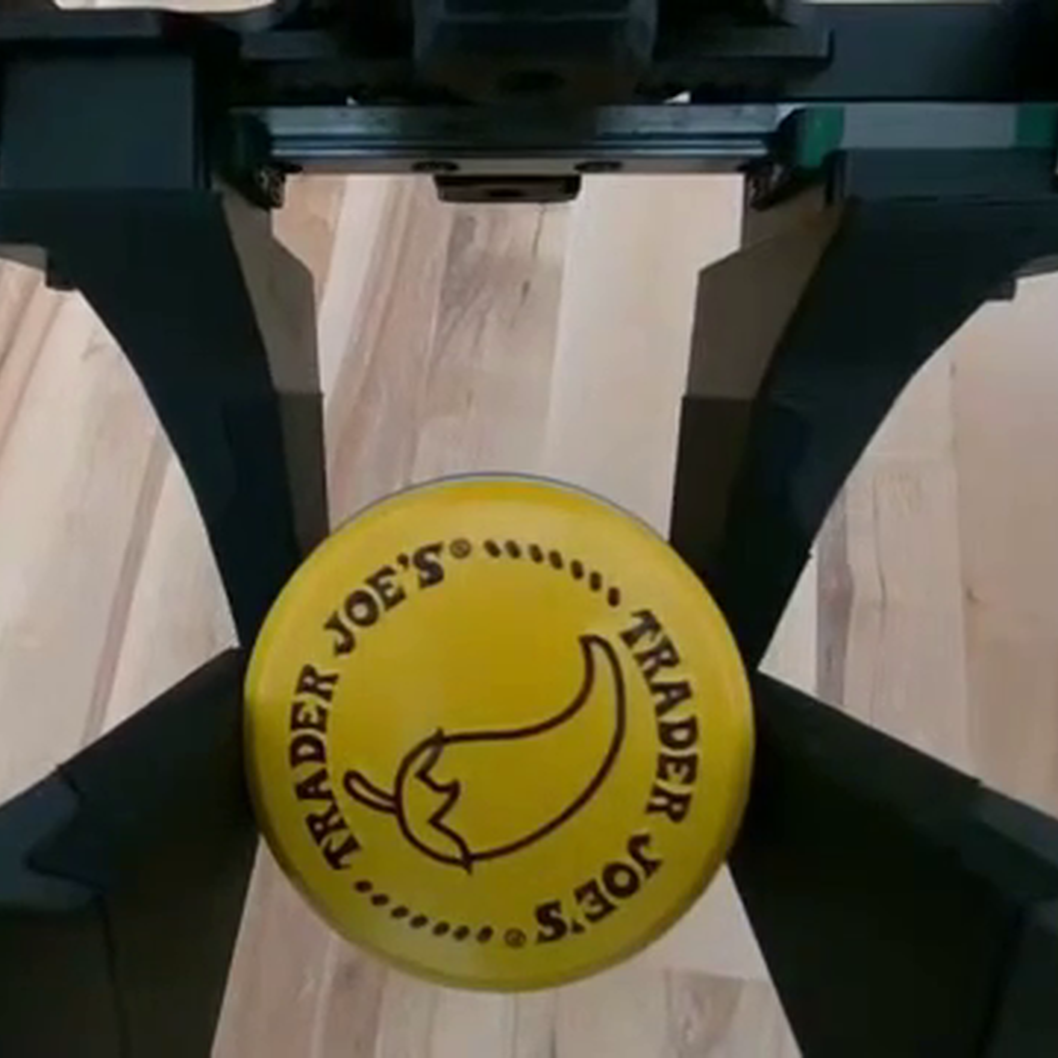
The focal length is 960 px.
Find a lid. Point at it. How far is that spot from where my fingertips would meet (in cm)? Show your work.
Where the fingertips would meet: pixel (494, 699), depth ≈ 10.9 cm
Lid: pixel (498, 689), depth ≈ 8.8 cm
Forward = object depth − fingertip depth = 8.8 − 10.9 = -2.1 cm
Right of the fingertips ≈ -0.2 cm
Down from the fingertips ≈ -0.4 cm
Straight-line distance = √(forward² + right² + down²) = √((-2.1)² + (-0.2)² + (-0.4)²) = 2.1 cm
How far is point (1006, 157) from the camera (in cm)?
9.6
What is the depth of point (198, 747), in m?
0.080
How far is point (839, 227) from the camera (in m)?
0.094
